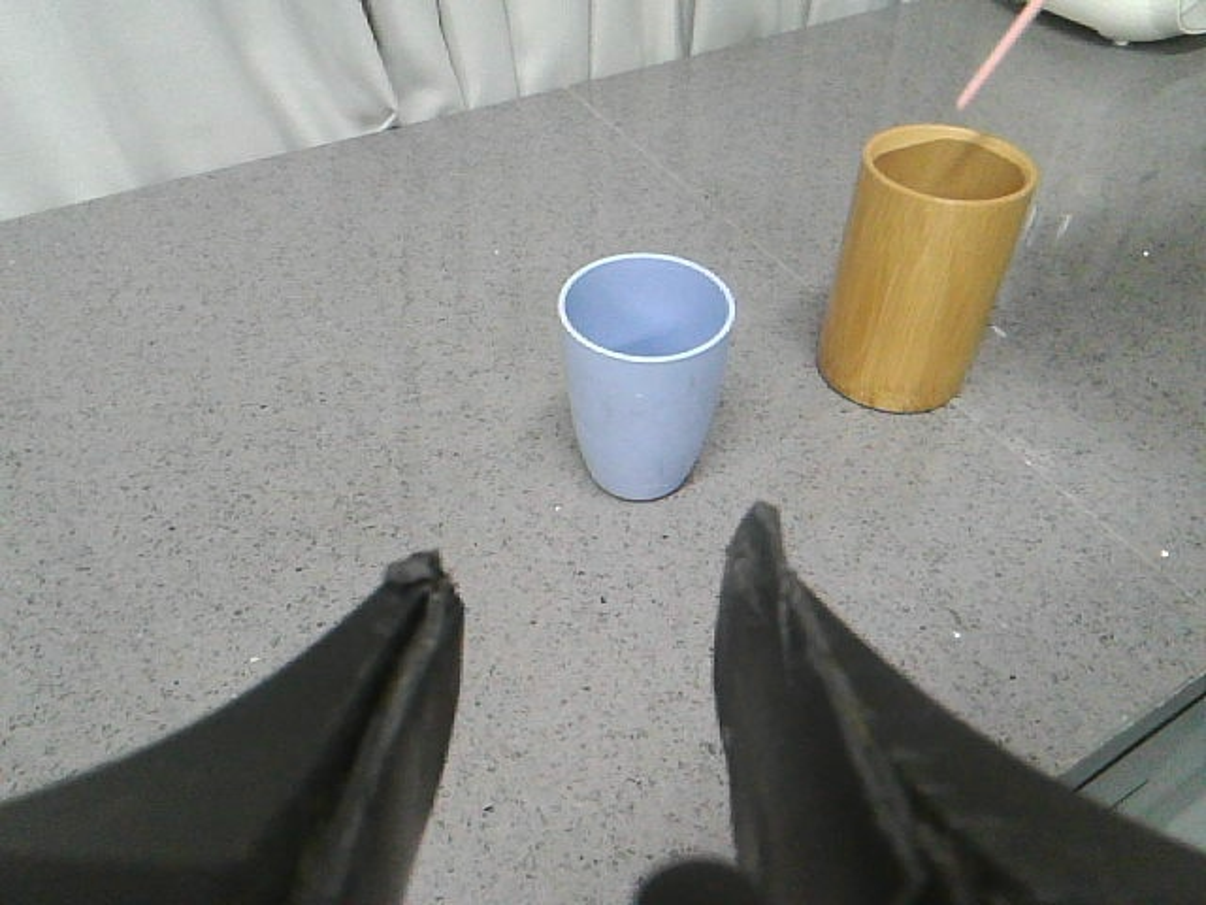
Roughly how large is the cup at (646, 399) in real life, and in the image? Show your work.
Actual size ~ 11.9 cm
Endpoints: (646, 253), (646, 498)
Size in pixels = 498 - 253 = 245 px
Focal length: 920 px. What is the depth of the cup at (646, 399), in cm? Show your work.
Distance from the camera = focal length * actual size / size in pixels = 920 * 11.9 / 245 = 44.7 cm
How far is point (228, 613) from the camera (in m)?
0.416
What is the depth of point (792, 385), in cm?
52.7
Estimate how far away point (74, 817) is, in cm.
6.4
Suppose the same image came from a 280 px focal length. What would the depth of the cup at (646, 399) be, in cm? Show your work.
Distance from the camera = focal length * actual size / size in pixels = 280 * 11.9 / 245 = 13.6 cm
